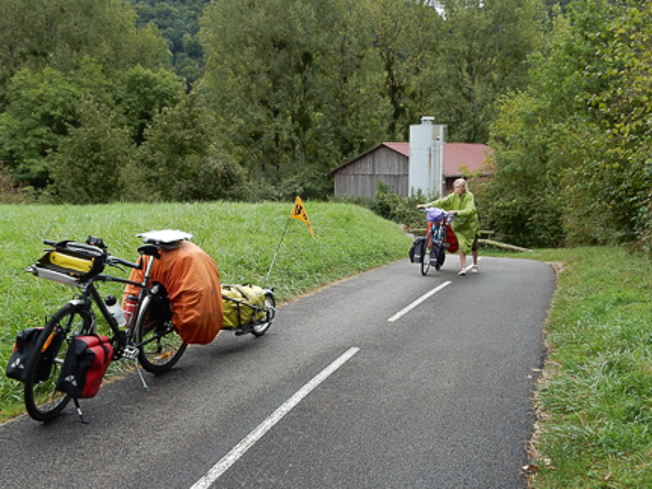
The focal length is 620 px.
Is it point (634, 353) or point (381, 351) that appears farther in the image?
point (381, 351)

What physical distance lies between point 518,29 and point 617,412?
179 feet

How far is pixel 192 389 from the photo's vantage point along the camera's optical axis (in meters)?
5.57

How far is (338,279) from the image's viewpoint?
39.4 feet

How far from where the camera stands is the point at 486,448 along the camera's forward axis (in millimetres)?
4300

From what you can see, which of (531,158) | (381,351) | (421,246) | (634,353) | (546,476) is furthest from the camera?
(531,158)

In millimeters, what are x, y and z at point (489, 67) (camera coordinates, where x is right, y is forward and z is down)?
(14456, 54731, -15633)

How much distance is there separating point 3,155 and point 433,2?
37707 millimetres

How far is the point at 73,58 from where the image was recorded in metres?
51.5

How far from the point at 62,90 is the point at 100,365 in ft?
158

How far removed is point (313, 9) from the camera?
47125mm

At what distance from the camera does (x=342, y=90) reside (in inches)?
2002

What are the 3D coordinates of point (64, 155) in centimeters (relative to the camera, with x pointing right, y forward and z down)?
(-1463, 3555, -499)

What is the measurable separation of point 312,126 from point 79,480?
48781 millimetres

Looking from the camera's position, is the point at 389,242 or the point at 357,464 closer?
the point at 357,464

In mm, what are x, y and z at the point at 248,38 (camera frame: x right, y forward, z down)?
(-5717, 46927, -15335)

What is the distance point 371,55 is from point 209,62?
1306 centimetres

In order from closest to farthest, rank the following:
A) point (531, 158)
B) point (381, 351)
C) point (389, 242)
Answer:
point (381, 351) → point (389, 242) → point (531, 158)

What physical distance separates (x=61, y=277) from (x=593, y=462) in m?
4.05

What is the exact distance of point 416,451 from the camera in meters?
4.27

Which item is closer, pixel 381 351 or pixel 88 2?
pixel 381 351

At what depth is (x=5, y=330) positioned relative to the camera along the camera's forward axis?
6.26 m

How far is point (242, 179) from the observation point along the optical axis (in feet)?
118
